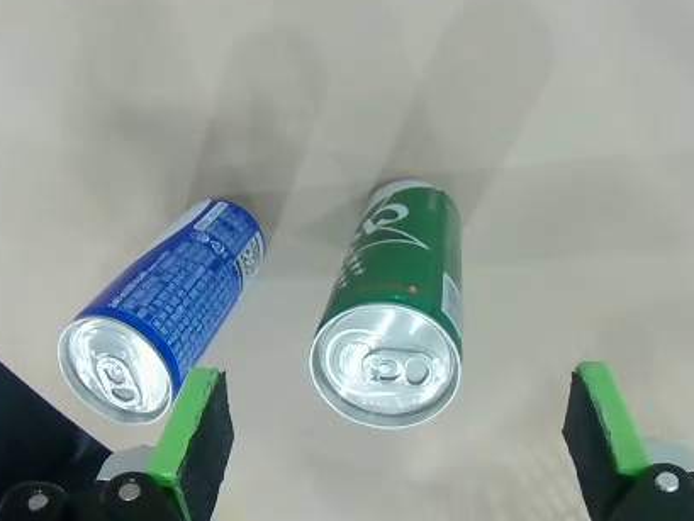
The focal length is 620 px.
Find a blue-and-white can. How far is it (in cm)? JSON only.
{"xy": [162, 308], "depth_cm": 23.4}
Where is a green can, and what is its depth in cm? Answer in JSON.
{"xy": [392, 308], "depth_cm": 19.4}
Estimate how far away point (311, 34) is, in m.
0.30
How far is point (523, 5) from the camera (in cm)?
27.6
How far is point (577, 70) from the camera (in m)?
0.28
